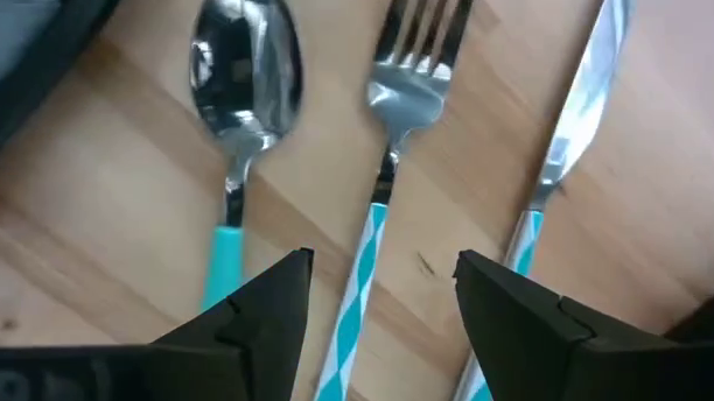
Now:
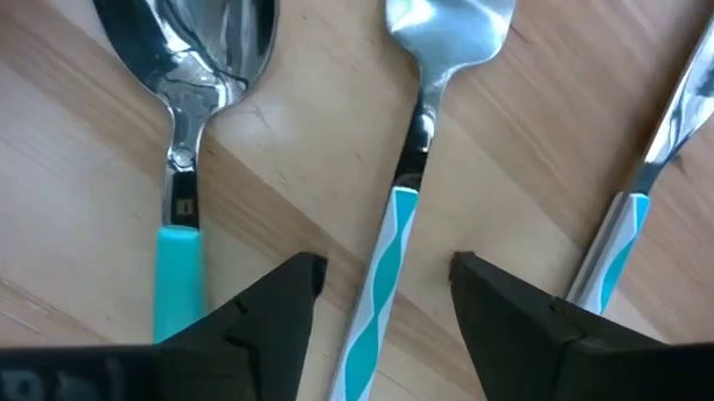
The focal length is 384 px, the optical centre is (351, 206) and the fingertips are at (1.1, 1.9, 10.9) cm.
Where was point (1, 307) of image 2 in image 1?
[90, 284]
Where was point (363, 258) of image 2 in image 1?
[351, 253]
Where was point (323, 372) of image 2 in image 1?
[321, 342]
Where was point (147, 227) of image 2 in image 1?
[208, 229]
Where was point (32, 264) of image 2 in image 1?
[129, 251]
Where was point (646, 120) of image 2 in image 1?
[537, 163]
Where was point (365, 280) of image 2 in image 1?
[352, 268]
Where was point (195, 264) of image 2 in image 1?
[236, 252]
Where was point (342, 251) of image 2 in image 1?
[335, 247]
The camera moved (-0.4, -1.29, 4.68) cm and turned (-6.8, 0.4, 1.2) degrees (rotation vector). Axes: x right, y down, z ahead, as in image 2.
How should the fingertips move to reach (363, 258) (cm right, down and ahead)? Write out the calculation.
In image 1: (351, 253)
Lens distortion: small
With the camera's turn undone = (351, 253) rotated by (6.8, -0.4, -1.2) degrees = (349, 207)
Shift in y = 207 - 258 = -51 px
Pixels from centre = 207 - 206 = 1 px
Depth = (focal length · move down - pixels from centre · move ahead) / shift = (384 · (-1.29) - 1 · 4.68) / (-51) = (-495.36 - 4.68) / (-51) = -500.04 / (-51) = 9.8 cm
Right of the camera = (x - centre x) · depth / focal length = (363 - 351) · 9.8 / 384 = 0.3 cm
Down from the camera = (y - centre y) · depth / focal length = (258 - 206) · 9.8 / 384 = 1.3 cm
Offset = (right, down, depth) - fingertips = (0.3, 1.3, 9.8) - (1.1, 1.9, 10.9) = (-0.8, -0.6, -1.1) cm
Between the fingers? yes
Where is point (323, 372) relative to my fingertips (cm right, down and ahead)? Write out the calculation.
In image 1: (321, 342)
Lens distortion: small
With the camera's turn undone = (321, 342) rotated by (6.8, -0.4, -1.2) degrees = (322, 293)
Shift in y = 293 - 372 = -79 px
Pixels from centre = 293 - 206 = 87 px
Depth = (focal length · move down - pixels from centre · move ahead) / shift = (384 · (-1.29) - 87 · 4.68) / (-79) = (-495.36 - 407.16) / (-79) = -902.52 / (-79) = 11.4 cm
Right of the camera = (x - centre x) · depth / focal length = (323 - 351) · 11.4 / 384 = -0.8 cm
Down from the camera = (y - centre y) · depth / focal length = (372 - 206) · 11.4 / 384 = 4.9 cm
Offset = (right, down, depth) - fingertips = (-0.8, 4.9, 11.4) - (1.1, 1.9, 10.9) = (-1.9, 3.0, 0.5) cm
Between the fingers? no
